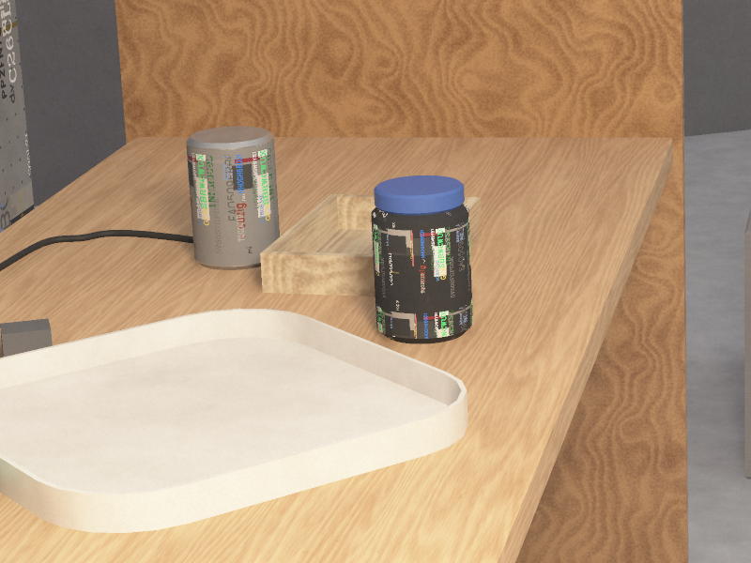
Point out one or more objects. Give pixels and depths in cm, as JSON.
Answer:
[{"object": "block", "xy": [24, 336], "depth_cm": 170.4}, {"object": "can", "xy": [232, 195], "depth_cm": 189.8}]

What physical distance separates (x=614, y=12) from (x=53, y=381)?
2.900 feet

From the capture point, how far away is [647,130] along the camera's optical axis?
2331 millimetres

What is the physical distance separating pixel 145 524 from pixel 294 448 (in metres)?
0.151

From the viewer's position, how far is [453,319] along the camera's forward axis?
1.693 metres

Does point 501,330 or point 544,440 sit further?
point 501,330

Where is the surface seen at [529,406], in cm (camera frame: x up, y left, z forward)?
(-8.6, -10.5, 155.0)

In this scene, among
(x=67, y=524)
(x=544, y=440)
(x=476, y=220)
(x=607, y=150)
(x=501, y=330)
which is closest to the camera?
(x=67, y=524)

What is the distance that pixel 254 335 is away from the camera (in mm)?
1722

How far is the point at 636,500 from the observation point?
244.8 centimetres

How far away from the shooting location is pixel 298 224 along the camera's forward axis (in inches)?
75.77

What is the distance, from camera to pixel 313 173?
2251 mm

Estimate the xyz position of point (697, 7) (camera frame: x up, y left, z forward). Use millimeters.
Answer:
(662, -778, 5494)

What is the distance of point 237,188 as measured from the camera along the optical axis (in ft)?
6.223

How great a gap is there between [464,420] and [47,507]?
28.8 centimetres

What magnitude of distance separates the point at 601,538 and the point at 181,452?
3.488ft

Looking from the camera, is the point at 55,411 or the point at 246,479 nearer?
the point at 246,479

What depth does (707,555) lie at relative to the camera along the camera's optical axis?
121.77 inches
